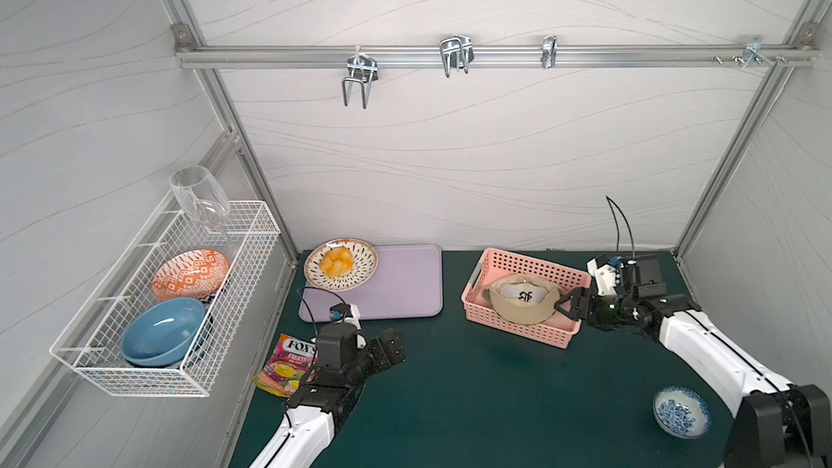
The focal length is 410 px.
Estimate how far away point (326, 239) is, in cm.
121.1
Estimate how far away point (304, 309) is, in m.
1.09
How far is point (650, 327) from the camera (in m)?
0.65
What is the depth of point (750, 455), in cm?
46.4
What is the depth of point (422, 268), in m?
1.18
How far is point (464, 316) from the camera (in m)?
1.07
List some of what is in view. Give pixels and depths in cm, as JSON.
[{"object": "metal hook", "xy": [462, 51], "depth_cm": 76.8}, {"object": "patterned plate with yellow food", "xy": [336, 266], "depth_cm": 115.3}, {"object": "metal double hook", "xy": [363, 69], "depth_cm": 79.8}, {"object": "clear glass cup", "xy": [207, 203], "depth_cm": 70.1}, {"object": "small metal hook", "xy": [548, 57], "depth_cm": 79.4}, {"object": "metal bracket hook", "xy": [753, 49], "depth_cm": 77.9}]
